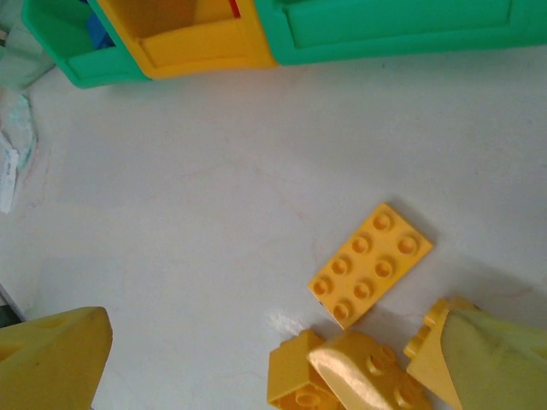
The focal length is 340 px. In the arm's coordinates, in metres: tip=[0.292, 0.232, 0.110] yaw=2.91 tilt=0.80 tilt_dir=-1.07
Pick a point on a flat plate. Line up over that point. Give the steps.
Flat plate: pixel (372, 266)
Spot straight below the gripper: (375, 287)
Error right in the picture: about -0.001 m
Error up in the picture: about 0.010 m
Picture right, in the arm's axes = (cos(yaw), sin(yaw)) = (cos(2.91), sin(2.91)) = (-0.973, 0.230)
Picture up, in the arm's axes = (-sin(yaw), cos(yaw)) = (-0.230, -0.973)
Move = error right * picture right + error up * picture up = -0.001 * (-0.973, 0.230) + 0.010 * (-0.230, -0.973) = (-0.001, -0.010) m
Goal = tip + move = (0.292, 0.232) + (-0.001, -0.010) = (0.291, 0.222) m
Distance to move = sqrt((-0.001)^2 + (-0.010)^2) = 0.010 m
Already lined up (within 0.02 m)? 0.010 < 0.02, so yes
